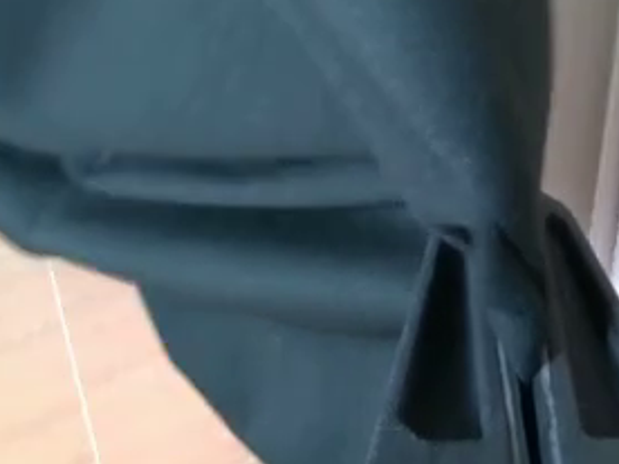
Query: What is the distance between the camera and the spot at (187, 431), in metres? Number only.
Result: 1.403
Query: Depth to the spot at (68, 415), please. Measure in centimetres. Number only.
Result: 145.3
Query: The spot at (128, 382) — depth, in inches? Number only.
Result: 59.1
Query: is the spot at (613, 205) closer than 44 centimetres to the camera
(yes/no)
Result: No
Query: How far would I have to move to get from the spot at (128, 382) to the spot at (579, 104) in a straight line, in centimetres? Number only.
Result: 102.2
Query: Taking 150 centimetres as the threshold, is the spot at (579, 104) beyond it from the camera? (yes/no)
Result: No
